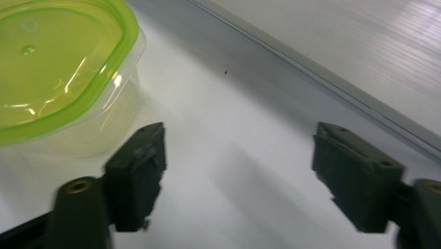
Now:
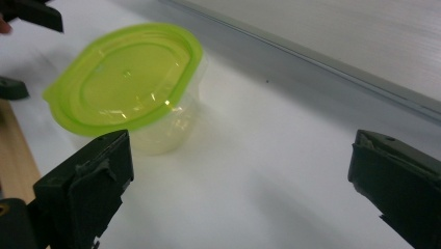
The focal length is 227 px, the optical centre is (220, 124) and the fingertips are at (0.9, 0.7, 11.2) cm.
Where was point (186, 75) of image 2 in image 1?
[117, 54]
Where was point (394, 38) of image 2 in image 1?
[365, 38]
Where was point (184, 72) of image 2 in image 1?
[115, 50]
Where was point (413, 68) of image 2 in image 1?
[380, 74]
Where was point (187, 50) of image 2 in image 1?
[117, 21]
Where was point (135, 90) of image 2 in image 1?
[44, 75]
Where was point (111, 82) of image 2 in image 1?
[5, 61]
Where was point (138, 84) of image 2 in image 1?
[48, 66]
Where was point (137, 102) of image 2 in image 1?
[49, 91]
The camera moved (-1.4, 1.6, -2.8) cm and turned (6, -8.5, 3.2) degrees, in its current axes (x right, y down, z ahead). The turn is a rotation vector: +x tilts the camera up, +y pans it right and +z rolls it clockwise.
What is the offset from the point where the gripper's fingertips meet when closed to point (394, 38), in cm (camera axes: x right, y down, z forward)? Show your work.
Same point in image 1: (365, 38)
Lens distortion: small, but the point shifts too little to triangulate reliably
Estimated depth ≈ 18.8 cm
Right of the camera ≈ 14.6 cm
Down from the camera ≈ -7.2 cm
From the fingertips = (right, down, depth) - fingertips = (14.6, -7.2, 18.8) - (0.9, 0.7, 11.2) = (13.7, -7.9, 7.6) cm
Between the fingers? no
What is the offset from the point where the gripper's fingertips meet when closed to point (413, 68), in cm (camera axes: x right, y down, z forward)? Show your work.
Same point in image 1: (380, 74)
Lens distortion: small
Without the rotation = (380, 74) rotated by (-6, 8.5, -3.2) degrees = (430, 83)
Parallax in x = 430 - 413 = 17 px
Pixels from centre = 430 - 220 = 210 px
Depth = (focal length * move right - pixels from centre * move ahead) / parallax = (227 * (-1.4) - 210 * (-2.8)) / 17 = (-317.8 - (-588)) / 17 = 270.2 / 17 = 15.9 cm
Right of the camera ≈ 13.7 cm
Down from the camera ≈ -3.9 cm
From the fingertips = (right, down, depth) - fingertips = (13.7, -3.9, 15.9) - (0.9, 0.7, 11.2) = (12.8, -4.6, 4.7) cm
Between the fingers? no
